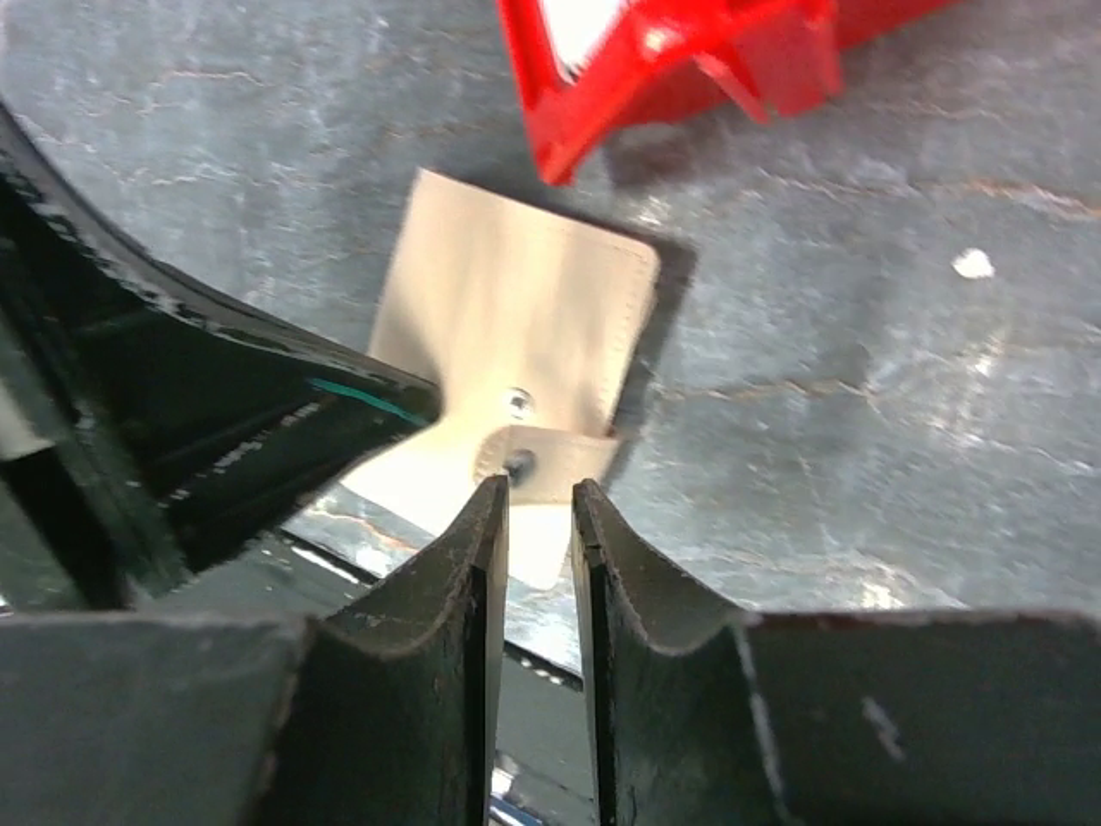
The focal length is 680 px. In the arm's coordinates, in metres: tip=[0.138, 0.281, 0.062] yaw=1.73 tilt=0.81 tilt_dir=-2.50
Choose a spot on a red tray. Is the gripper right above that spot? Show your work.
Red tray: at (671, 59)
Going straight down, the gripper lands at: (614, 446)
Error right in the image ≈ 0.036 m
Error up in the image ≈ 0.077 m
Image right, in the arm's axes = (cos(yaw), sin(yaw)) = (cos(1.73), sin(1.73)) = (-0.159, 0.987)
Image up, in the arm's axes = (-sin(yaw), cos(yaw)) = (-0.987, -0.159)
Move = error right * image right + error up * image up = 0.036 * (-0.159, 0.987) + 0.077 * (-0.987, -0.159) = (-0.082, 0.023) m
Goal = tip + move = (0.138, 0.281) + (-0.082, 0.023) = (0.056, 0.304) m
Length of the move = sqrt((-0.082)^2 + 0.023^2) = 0.085 m
Lined up (within 0.02 m)? 0.085 >= 0.02, so no
